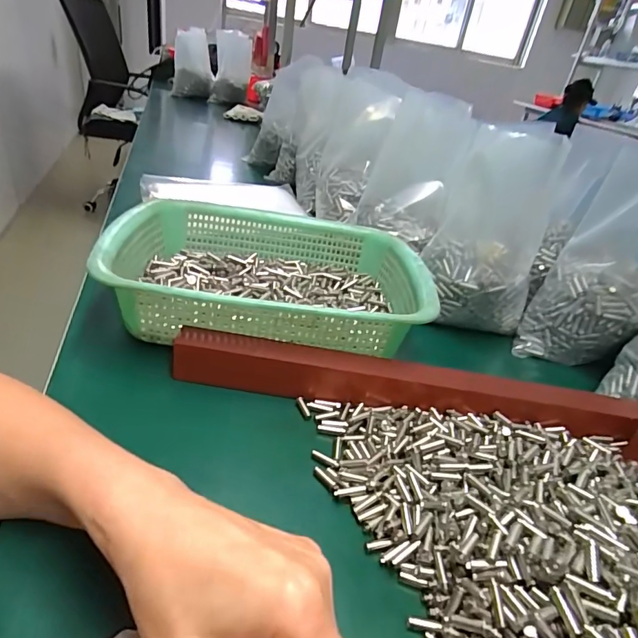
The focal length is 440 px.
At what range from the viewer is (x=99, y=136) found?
229.1 cm

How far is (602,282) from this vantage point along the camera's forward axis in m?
0.459

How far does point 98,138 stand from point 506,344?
8.091ft

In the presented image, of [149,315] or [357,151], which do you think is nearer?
[149,315]

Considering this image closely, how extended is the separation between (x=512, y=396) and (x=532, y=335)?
0.162m

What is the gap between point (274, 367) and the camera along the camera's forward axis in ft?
1.166

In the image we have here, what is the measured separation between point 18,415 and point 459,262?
414mm

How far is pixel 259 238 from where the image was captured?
691 millimetres

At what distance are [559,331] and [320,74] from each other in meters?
0.668

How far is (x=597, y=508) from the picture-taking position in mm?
265

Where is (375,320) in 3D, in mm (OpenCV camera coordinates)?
(47, 1, 364)

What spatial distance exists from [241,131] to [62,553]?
139.7 centimetres

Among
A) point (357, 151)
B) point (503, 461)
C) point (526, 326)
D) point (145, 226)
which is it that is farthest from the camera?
point (357, 151)

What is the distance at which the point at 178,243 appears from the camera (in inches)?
20.07

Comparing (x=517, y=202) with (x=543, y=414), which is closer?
(x=543, y=414)

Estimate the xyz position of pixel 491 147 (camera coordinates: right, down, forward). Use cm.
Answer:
(17.6, -17.5, 45.1)

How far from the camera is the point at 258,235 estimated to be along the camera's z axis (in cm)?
68.7

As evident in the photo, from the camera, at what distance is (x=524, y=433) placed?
1.114 ft

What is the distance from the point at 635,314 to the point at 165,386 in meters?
0.445

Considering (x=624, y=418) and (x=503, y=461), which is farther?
(x=624, y=418)

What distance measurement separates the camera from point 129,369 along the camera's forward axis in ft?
1.205

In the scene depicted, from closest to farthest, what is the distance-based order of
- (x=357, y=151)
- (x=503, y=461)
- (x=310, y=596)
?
(x=310, y=596) < (x=503, y=461) < (x=357, y=151)

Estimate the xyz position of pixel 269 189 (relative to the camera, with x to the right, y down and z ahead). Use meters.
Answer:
(-0.086, -0.227, 0.772)
